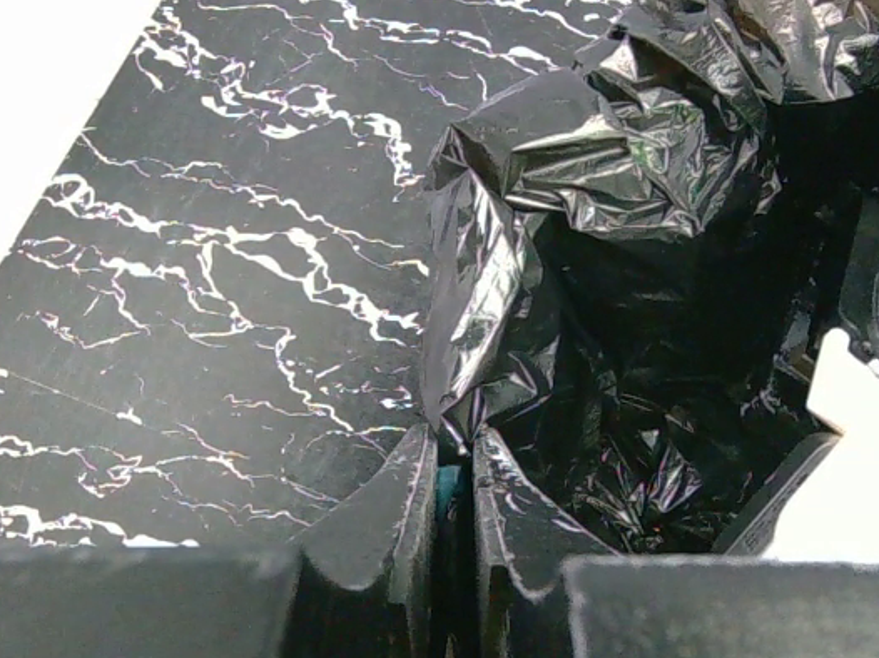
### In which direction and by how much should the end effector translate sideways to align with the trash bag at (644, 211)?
Right by 1.7 inches

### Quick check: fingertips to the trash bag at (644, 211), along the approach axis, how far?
1.7 inches

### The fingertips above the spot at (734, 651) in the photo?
Yes

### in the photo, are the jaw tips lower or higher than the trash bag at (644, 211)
Lower

